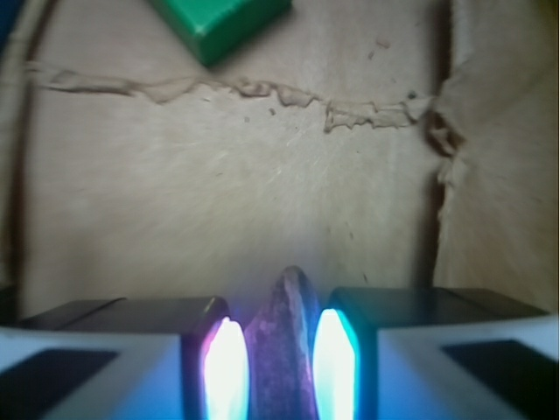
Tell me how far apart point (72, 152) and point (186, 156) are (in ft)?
0.094

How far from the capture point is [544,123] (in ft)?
0.246

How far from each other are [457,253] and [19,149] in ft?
0.378

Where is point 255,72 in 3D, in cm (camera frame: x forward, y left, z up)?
(7.3, 0.3, 3.6)

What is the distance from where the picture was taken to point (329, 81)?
7.4 centimetres

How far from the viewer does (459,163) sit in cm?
7.4

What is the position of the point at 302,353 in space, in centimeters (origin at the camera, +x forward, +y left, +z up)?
(7.4, -0.9, -3.6)

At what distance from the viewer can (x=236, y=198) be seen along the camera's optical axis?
0.073 metres

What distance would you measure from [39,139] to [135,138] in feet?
0.081

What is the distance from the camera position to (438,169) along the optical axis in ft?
0.246

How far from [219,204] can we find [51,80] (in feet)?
0.176

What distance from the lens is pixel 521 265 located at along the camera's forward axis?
0.075 meters

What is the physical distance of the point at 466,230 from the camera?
0.074 meters

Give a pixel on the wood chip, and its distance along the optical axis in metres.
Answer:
(282,351), 0.074 metres

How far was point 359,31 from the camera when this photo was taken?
74 millimetres
